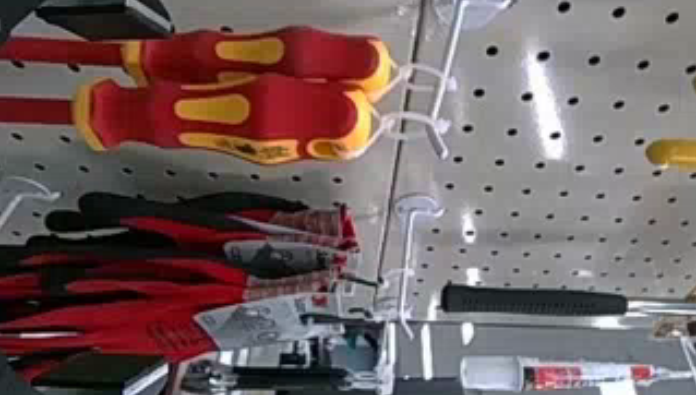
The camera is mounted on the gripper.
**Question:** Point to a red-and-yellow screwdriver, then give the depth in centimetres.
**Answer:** <223, 116>, 16.0cm

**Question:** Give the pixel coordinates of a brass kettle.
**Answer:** This image doesn't seem to have a brass kettle in it.

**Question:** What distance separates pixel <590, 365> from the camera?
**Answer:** 46.6cm

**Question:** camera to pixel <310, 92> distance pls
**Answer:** 16.2cm

